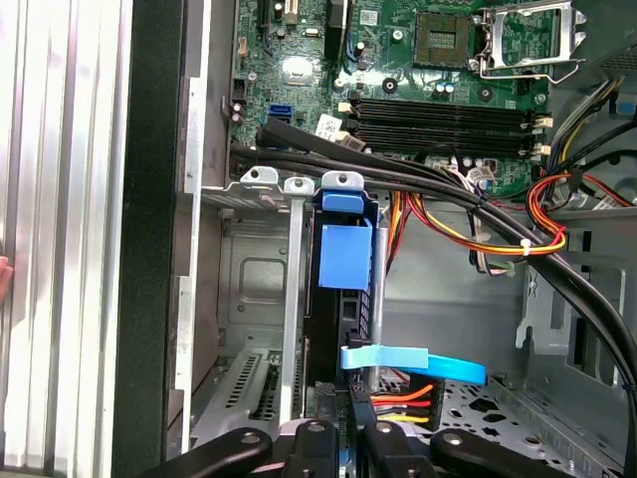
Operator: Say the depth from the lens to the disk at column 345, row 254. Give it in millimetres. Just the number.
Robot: 162
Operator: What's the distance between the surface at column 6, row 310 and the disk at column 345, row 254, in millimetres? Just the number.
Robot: 310
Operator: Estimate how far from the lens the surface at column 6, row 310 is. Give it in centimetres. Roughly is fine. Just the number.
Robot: 32
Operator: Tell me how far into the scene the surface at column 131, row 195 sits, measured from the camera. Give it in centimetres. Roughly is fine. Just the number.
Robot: 14
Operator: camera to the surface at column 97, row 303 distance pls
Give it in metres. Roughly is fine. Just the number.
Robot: 0.32
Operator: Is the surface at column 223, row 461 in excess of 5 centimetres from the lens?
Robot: Yes
